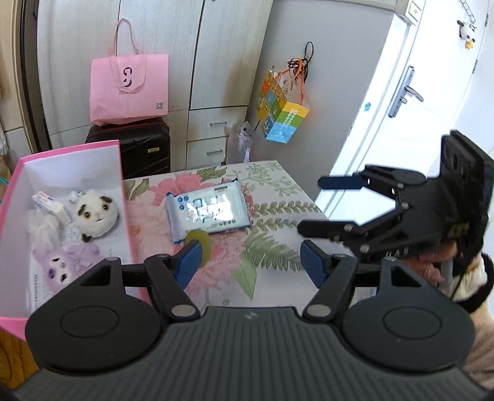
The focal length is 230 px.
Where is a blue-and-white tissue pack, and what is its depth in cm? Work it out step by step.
Pixel: (208, 211)
Edges: (169, 220), (245, 202)
Apparent size = sqrt((245 - 169)**2 + (220 - 202)**2) = 78 px
Actual size ~ 12.6 cm
Depth = focal length * actual size / apparent size = 230 * 12.6 / 78 = 37.2 cm
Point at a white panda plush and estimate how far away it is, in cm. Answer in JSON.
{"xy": [94, 214], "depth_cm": 27.4}
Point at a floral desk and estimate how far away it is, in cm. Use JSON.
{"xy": [272, 244], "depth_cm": 39.4}
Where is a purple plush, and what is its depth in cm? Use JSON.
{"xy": [62, 264], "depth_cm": 22.3}
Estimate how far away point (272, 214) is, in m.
0.448
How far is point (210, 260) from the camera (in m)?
0.343
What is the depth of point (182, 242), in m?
0.352
